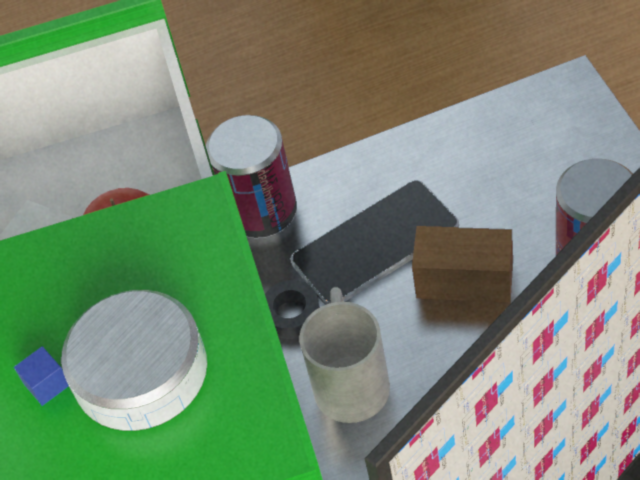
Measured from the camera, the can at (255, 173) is 4.3 ft away.
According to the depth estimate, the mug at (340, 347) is 4.2 ft from the camera.
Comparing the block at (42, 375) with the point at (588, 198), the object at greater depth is the point at (588, 198).
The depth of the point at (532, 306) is 2.4 ft.
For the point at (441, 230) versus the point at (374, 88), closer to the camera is the point at (441, 230).
